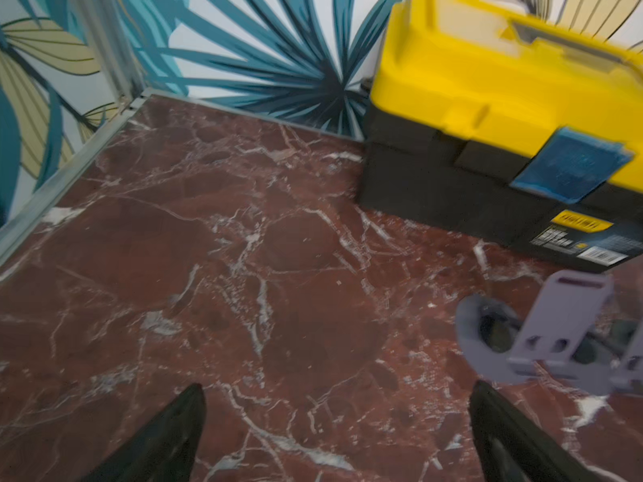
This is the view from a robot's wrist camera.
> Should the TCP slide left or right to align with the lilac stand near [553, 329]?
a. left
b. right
b
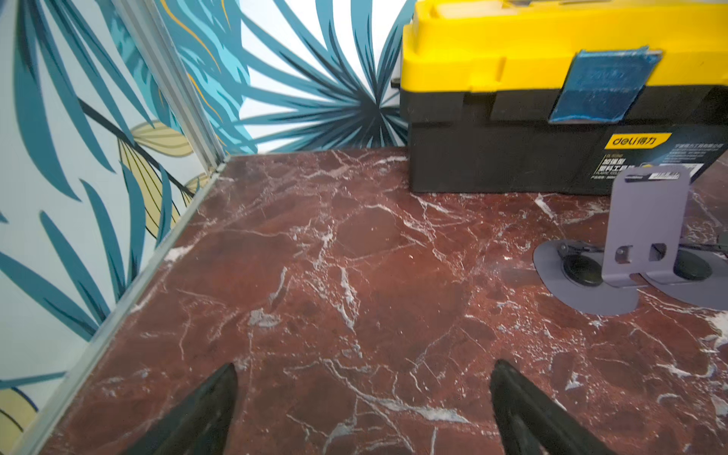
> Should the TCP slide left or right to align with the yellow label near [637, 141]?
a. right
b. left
a
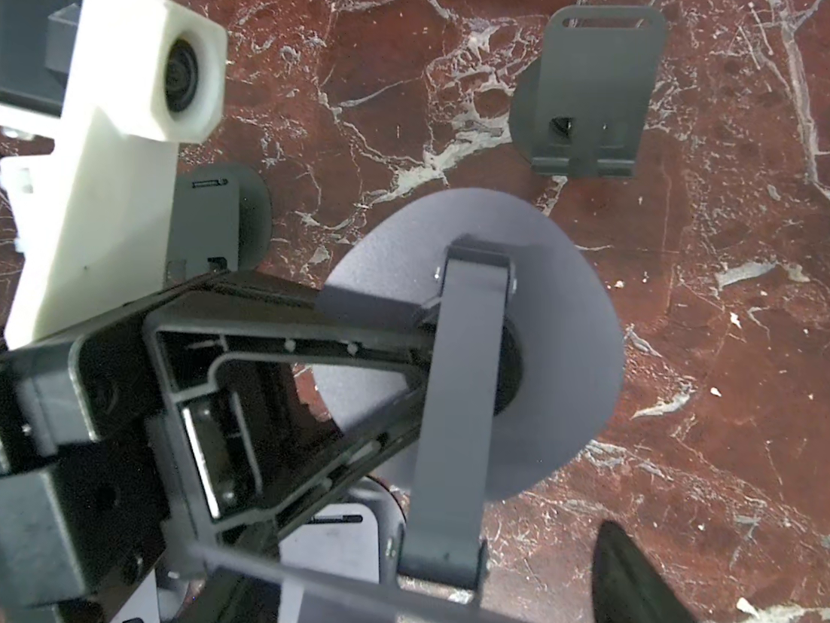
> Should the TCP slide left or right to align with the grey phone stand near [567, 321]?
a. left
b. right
b
